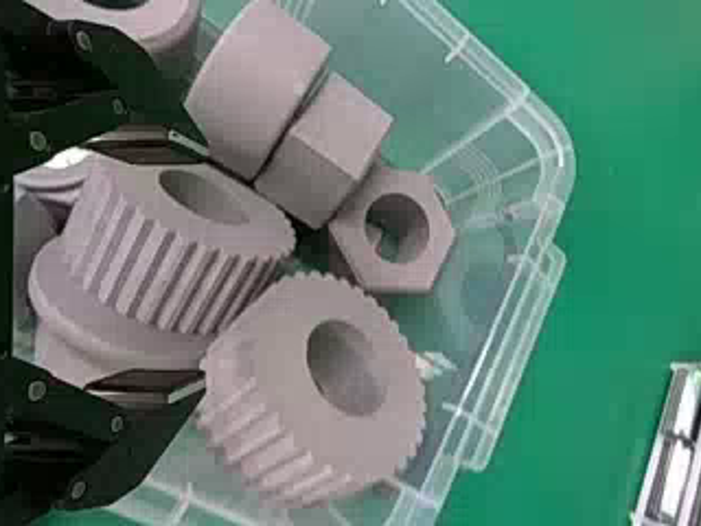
Prompt: If a level laser beam moves upward across the image from its bottom, which of the hex nut at 395,204 or the gear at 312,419 does it cross first?
Response: the gear

Prompt: If a sensor reports each object's distance from the lens in meters, which reading would be lower, the gear or the hex nut at 395,204?
Response: the gear

Prompt: In a depth visualization where nearer surfaces are drawn brighter, which would appear darker, the hex nut at 395,204 or the gear?
Response: the hex nut

